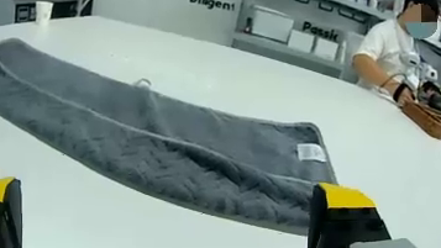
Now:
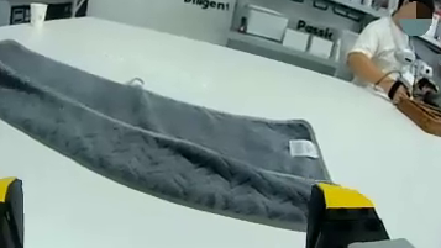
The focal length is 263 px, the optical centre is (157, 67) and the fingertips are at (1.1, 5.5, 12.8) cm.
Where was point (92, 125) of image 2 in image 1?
[98, 127]
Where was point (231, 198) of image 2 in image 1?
[241, 202]
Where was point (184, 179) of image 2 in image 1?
[193, 184]
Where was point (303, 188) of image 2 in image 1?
[310, 192]
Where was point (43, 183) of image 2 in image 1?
[46, 184]
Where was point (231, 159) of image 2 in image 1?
[241, 164]
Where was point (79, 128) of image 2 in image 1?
[85, 129]
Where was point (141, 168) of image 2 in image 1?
[150, 172]
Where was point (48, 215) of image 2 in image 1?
[51, 216]
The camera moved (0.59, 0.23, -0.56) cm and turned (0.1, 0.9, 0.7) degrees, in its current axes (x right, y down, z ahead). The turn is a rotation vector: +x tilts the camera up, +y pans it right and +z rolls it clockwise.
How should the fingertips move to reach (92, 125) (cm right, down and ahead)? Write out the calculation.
In image 1: (98, 127)
Lens distortion: small
With the camera's turn undone = (98, 127) rotated by (-0.1, -0.9, -0.7) degrees = (94, 128)
Disparity in y = 128 - 125 = 3 px, too small to triangulate
Depth by eye ≈ 33.8 cm
Right of the camera ≈ -8.8 cm
Down from the camera ≈ 7.7 cm
Offset = (right, down, depth) - fingertips = (-8.8, 7.7, 33.8) - (1.1, 5.5, 12.8) = (-9.9, 2.2, 21.0) cm
If I closed now, would that point be between the fingertips? no
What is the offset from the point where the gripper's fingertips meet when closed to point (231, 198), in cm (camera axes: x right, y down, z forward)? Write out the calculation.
In image 1: (241, 202)
Lens distortion: too large to triangulate
Depth by eye ≈ 24.8 cm
Right of the camera ≈ 7.9 cm
Down from the camera ≈ 13.9 cm
Offset = (right, down, depth) - fingertips = (7.9, 13.9, 24.8) - (1.1, 5.5, 12.8) = (6.8, 8.4, 12.0) cm
If I closed now, would that point be between the fingertips? no
